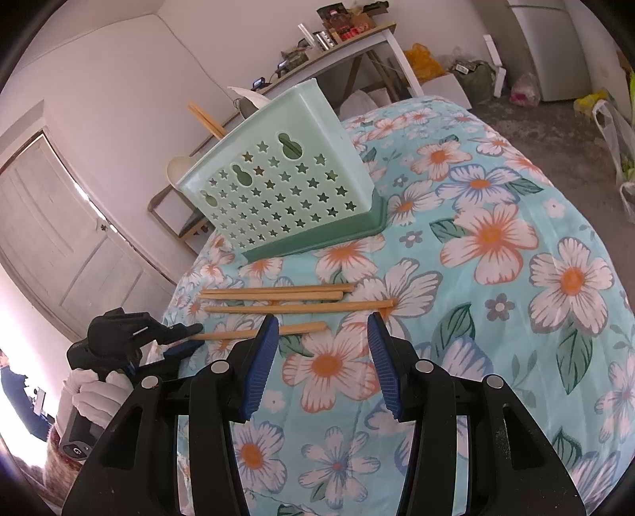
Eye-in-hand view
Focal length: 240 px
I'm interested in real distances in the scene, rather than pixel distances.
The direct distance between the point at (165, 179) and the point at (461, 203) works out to 187.9 centimetres.
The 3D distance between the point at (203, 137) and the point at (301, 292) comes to 214.4 centimetres.
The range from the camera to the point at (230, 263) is 31.7 centimetres.
